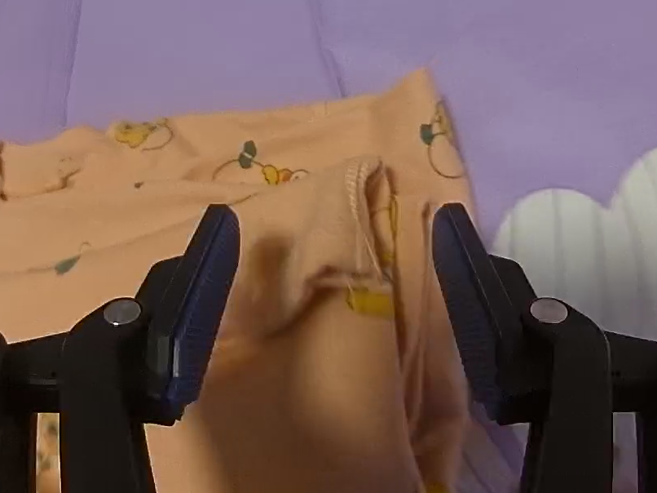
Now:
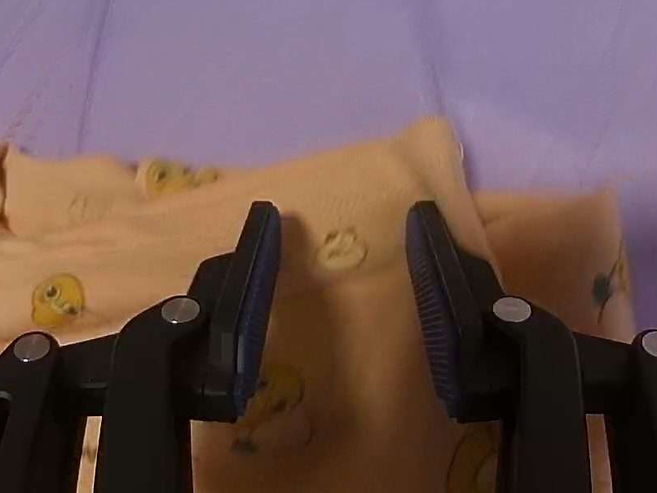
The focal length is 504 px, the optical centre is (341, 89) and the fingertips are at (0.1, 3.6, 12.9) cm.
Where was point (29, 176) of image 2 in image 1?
[25, 158]
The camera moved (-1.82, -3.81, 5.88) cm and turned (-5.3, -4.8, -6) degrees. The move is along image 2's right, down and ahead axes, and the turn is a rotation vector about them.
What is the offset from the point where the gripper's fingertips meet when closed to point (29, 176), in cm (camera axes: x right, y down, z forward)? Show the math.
Match in image 1: (25, 158)
Lens distortion: noticeable, but triangulation still works here
With the camera's turn undone = (25, 158) rotated by (5.3, 4.8, 6) degrees = (80, 79)
Shift in y = 79 − 176 = -97 px
Pixels from centre = 79 − 89 = -10 px
Depth = (focal length × move down − pixels from centre × move ahead) ÷ shift = (504 × (-3.81) − (-10) × 5.88) ÷ (-97) = (-1920.24 − (-58.8)) ÷ (-97) = -1861.44 ÷ (-97) = 19.2 cm
Right of the camera ≈ -13.9 cm
Down from the camera ≈ 3.9 cm
From the fingertips = (right, down, depth) − fingertips = (-13.9, 3.9, 19.2) − (0.1, 3.6, 12.9) = (-14.0, 0.3, 6.3) cm
If I closed now, would that point be between the fingertips? no
